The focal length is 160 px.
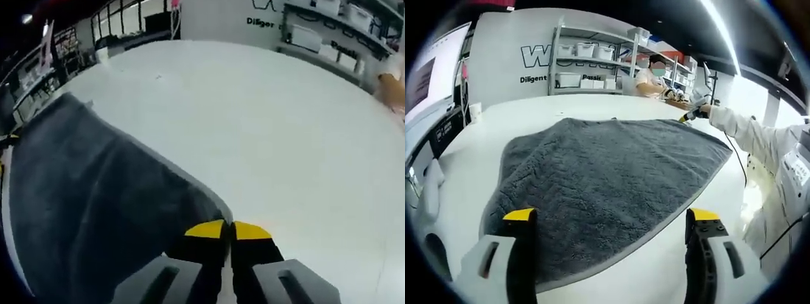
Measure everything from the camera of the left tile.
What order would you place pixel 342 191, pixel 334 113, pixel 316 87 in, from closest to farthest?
pixel 342 191, pixel 334 113, pixel 316 87

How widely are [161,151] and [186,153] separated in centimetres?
2.9

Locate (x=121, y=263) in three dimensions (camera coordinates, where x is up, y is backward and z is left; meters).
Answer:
(-0.088, -0.089, 0.069)

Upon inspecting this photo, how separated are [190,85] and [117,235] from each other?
0.891 feet

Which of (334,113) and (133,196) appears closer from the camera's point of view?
(133,196)

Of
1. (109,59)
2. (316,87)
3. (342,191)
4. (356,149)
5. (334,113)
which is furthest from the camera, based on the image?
(109,59)

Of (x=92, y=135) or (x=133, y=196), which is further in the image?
(x=92, y=135)

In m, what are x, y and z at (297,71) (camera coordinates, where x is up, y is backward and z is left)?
(0.271, -0.390, -0.305)

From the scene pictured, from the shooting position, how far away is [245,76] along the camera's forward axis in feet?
1.045

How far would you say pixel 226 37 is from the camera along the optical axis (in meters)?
2.015

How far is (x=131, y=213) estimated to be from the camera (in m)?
0.120

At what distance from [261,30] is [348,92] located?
214.2 cm

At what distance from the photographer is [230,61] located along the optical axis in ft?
1.321

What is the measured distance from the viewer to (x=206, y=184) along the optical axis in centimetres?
14.1

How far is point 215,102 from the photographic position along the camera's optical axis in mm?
237

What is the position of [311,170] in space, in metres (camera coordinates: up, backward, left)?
(-0.022, -0.143, -0.121)

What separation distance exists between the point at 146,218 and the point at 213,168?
0.081m

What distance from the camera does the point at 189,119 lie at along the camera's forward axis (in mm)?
211

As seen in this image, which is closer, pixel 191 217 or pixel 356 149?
pixel 191 217

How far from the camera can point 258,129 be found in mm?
191

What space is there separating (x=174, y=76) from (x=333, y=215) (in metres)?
0.381

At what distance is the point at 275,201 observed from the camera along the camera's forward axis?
0.413 feet

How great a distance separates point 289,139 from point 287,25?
237.6 cm
